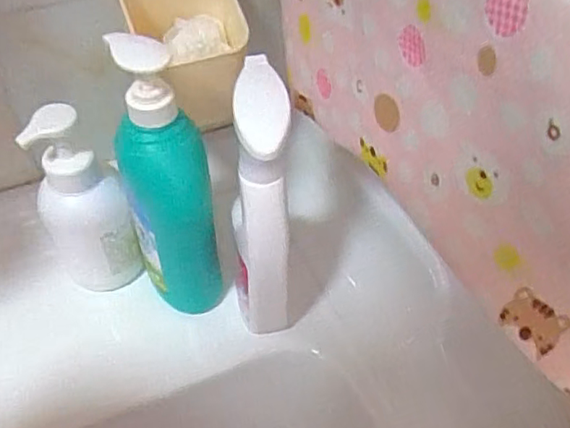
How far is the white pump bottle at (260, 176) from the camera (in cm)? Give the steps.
Endpoints: (262, 53), (260, 333)
Real span ≈ 23.3 cm
Span in the image = √((262 − 260)² + (333 − 53)²) = 280 px
Focal length ≈ 580 px
Distance from the camera = focal length × real span / span in the image = 580 × 23.3 / 280 = 48.3 cm
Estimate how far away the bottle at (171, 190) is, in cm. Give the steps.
Endpoints: (134, 35), (196, 314)
Real span ≈ 24.4 cm
Span in the image = √((196 − 134)² + (314 − 35)²) = 286 px
Distance from the camera = focal length × real span / span in the image = 580 × 24.4 / 286 = 49.5 cm
